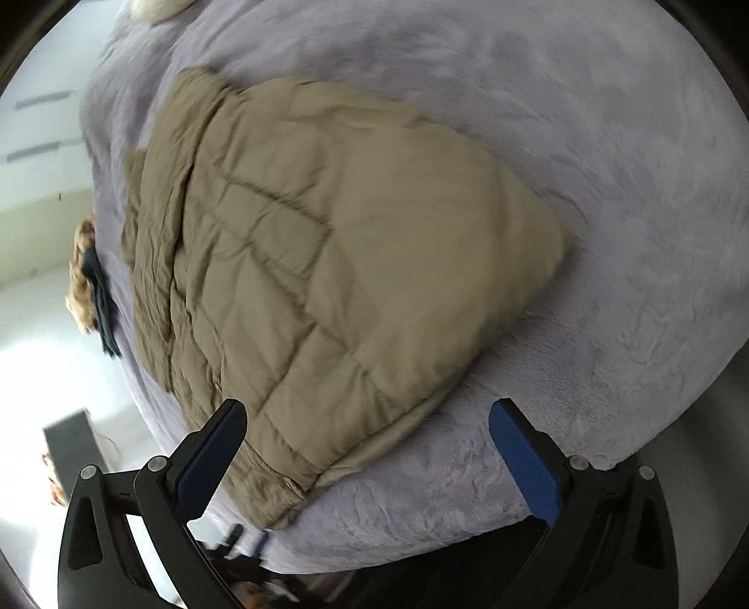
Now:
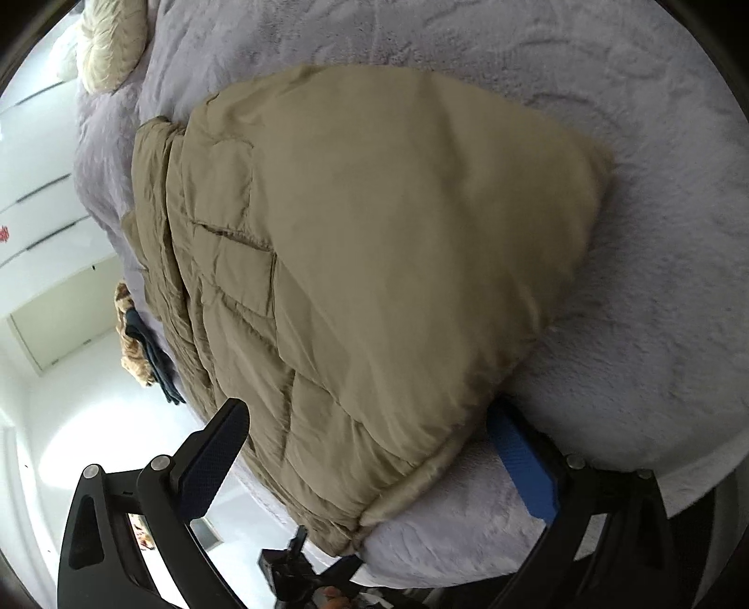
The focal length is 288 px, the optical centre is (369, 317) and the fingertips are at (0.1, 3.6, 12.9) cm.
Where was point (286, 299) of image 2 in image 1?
[334, 266]
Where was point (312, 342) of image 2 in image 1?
[347, 304]
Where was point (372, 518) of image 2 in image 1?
[341, 470]
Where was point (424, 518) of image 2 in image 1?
[385, 474]
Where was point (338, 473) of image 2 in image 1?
[330, 419]
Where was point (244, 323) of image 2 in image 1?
[271, 278]
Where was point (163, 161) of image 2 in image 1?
[208, 112]
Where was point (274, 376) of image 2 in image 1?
[293, 328]
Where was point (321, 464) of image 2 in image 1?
[311, 411]
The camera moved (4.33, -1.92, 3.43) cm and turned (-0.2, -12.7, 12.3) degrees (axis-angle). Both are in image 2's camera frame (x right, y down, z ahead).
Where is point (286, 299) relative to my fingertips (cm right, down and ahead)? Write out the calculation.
Match in image 1: (334, 266)
Lens distortion: small
With the camera's turn undone = (334, 266) rotated by (0.2, 12.7, -12.3) degrees = (387, 267)
Disparity in x = 387 - 286 = 101 px
Pixels from centre = 387 - 369 = 18 px
Depth = (focal length * move right - pixels from centre * move ahead) / disparity = (288 * 4.33 - 18 * 3.43) / 101 = (1247.04 - 61.74) / 101 = 1185.3 / 101 = 11.7 cm
Right of the camera = (x - centre x) * depth / focal length = (286 - 369) * 11.7 / 288 = -3.4 cm
Down from the camera = (y - centre y) * depth / focal length = (299 - 317) * 11.7 / 288 = -0.7 cm
Offset = (right, down, depth) - fingertips = (-3.4, -0.7, 11.7) - (0.1, 3.6, 12.9) = (-3.5, -4.3, -1.2) cm
Would closing now pinch that exact spot? no
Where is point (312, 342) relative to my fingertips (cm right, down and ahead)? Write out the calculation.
Match in image 1: (347, 304)
Lens distortion: small
With the camera's turn undone = (347, 304) rotated by (0.2, 12.7, -12.3) degrees = (408, 301)
Disparity in x = 408 - 312 = 96 px
Pixels from centre = 408 - 369 = 39 px
Depth = (focal length * move right - pixels from centre * move ahead) / disparity = (288 * 4.33 - 39 * 3.43) / 96 = (1247.04 - 133.77) / 96 = 1113.27 / 96 = 11.6 cm
Right of the camera = (x - centre x) * depth / focal length = (312 - 369) * 11.6 / 288 = -2.3 cm
Down from the camera = (y - centre y) * depth / focal length = (342 - 317) * 11.6 / 288 = 1.0 cm
Offset = (right, down, depth) - fingertips = (-2.3, 1.0, 11.6) - (0.1, 3.6, 12.9) = (-2.4, -2.6, -1.3) cm
Would closing now pinch that exact spot? no
